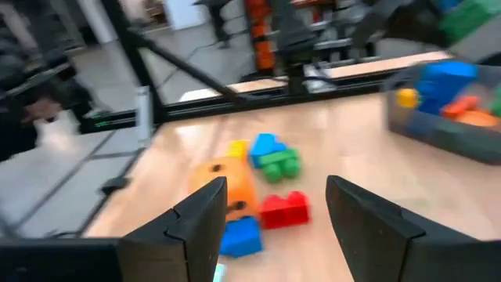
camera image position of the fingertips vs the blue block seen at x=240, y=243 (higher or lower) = higher
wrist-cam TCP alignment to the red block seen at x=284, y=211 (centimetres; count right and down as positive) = +3.1, +14.3
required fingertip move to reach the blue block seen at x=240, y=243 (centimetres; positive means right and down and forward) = -2.4, +16.3, +14.4
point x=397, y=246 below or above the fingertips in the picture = below
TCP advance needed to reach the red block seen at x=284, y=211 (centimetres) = 17.8
